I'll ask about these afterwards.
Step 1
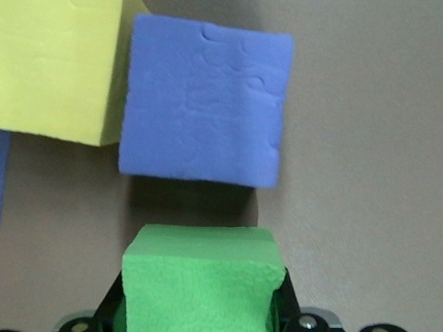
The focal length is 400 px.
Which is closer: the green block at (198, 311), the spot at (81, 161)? green block at (198, 311)
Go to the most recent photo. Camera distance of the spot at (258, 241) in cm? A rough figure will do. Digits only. 16
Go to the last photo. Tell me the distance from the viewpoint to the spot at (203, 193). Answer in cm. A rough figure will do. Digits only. 21
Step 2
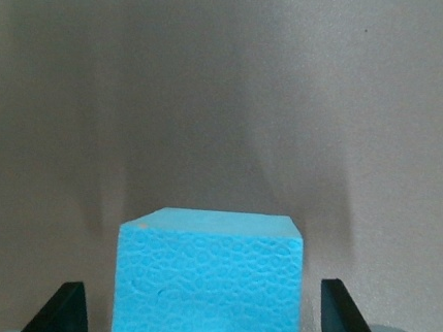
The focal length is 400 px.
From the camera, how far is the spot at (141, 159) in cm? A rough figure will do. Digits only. 19
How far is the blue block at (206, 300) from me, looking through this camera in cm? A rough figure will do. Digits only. 13
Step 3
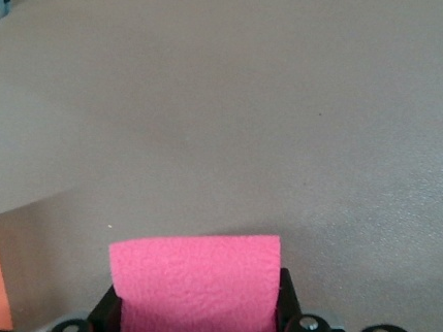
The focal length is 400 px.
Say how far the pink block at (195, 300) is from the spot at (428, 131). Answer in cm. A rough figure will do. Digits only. 14
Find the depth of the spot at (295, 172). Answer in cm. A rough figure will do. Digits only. 20
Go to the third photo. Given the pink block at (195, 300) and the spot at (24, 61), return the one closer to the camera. pink block at (195, 300)
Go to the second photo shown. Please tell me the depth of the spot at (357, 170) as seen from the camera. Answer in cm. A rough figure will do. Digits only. 18
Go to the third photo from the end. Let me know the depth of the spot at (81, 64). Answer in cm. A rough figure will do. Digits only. 14
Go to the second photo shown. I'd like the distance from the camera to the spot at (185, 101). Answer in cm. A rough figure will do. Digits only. 19
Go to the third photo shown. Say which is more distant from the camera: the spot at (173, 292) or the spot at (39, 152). spot at (39, 152)
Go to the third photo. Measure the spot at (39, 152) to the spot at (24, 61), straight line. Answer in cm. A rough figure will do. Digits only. 6
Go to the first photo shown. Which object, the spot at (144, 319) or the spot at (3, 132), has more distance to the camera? spot at (3, 132)
